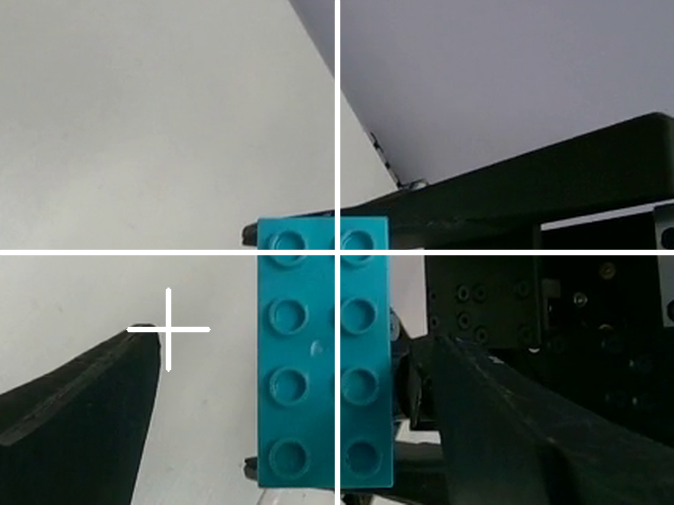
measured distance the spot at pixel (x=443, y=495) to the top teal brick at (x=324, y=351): 5.7 cm
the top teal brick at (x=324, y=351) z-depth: 15.0 cm
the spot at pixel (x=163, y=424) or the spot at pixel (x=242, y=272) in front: the spot at pixel (x=163, y=424)
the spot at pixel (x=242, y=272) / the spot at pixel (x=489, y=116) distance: 34.8 cm
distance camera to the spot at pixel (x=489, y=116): 69.2 cm
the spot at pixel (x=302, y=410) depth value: 14.9 cm
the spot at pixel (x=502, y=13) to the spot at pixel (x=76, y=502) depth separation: 51.6 cm
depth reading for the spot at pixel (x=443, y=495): 16.8 cm
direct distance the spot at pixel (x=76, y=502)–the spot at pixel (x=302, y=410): 6.2 cm
